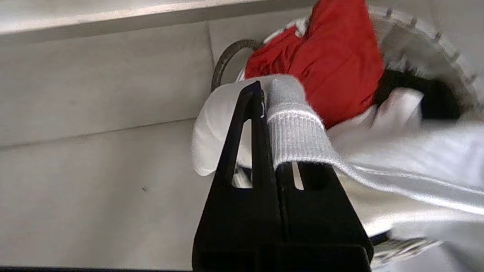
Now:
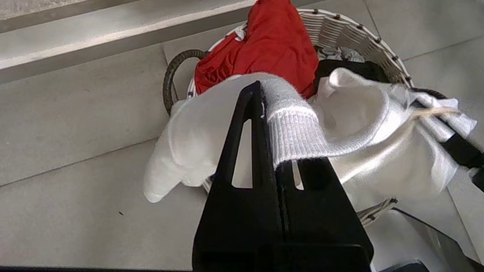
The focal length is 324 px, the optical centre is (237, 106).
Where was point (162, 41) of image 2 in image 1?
[209, 19]
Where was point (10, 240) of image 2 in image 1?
[37, 197]
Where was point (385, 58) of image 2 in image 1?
[456, 78]
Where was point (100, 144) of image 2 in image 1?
[133, 117]
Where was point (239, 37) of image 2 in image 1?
[300, 32]
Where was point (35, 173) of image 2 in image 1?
[66, 136]
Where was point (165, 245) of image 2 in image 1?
[184, 229]
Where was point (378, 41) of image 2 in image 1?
[454, 57]
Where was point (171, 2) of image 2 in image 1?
out of view
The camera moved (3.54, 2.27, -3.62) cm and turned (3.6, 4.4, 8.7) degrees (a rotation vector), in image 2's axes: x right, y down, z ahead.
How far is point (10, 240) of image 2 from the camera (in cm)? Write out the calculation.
Match in image 1: (37, 197)
Lens distortion: small
Without the rotation = (37, 197) rotated by (-3.6, -4.4, -8.7) degrees = (15, 258)
Parallax in y = 258 - 240 = 18 px
Pixels from centre = 258 - 106 = 152 px
Depth = (focal length * move down - pixels from centre * move ahead) / parallax = (324 * 2.27 - 152 * (-3.62)) / 18 = (735.48 - (-550.24)) / 18 = 1285.72 / 18 = 71.4 cm
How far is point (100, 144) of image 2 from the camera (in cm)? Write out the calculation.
Match in image 1: (133, 117)
Lens distortion: small
Without the rotation = (133, 117) rotated by (-3.6, -4.4, -8.7) degrees = (109, 156)
Parallax in y = 156 - 144 = 12 px
Pixels from centre = 156 - 106 = 50 px
Depth = (focal length * move down - pixels from centre * move ahead) / parallax = (324 * 2.27 - 50 * (-3.62)) / 12 = (735.48 - (-181)) / 12 = 916.48 / 12 = 76.4 cm
